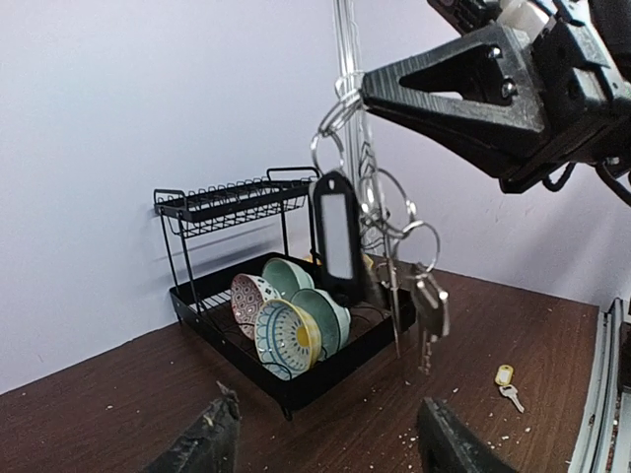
What's the length of the vector from the spot at pixel <582, 446> to the spot at pixel <130, 161>? (Unit: mm) Digits only.
Answer:
816
how about the spot at pixel <582, 446>, is it farther than 100mm from the camera
True or false?
Answer:
True.
how far is the spot at pixel <66, 157> from the spot at pixel <367, 459> in real life
(Unit: mm) Digits only.
Answer:
646
The spot at pixel <66, 157> vs the spot at pixel <367, 459>, which is nearer the lens?
Answer:
spot at pixel <367, 459>
At what distance from the camera does the spot at pixel <130, 161> appear? (Unit: mm) Digits only.
Answer:
531
What's the camera's distance to the spot at pixel <183, 428>? (Unit: mm) Digits only.
Answer:
365
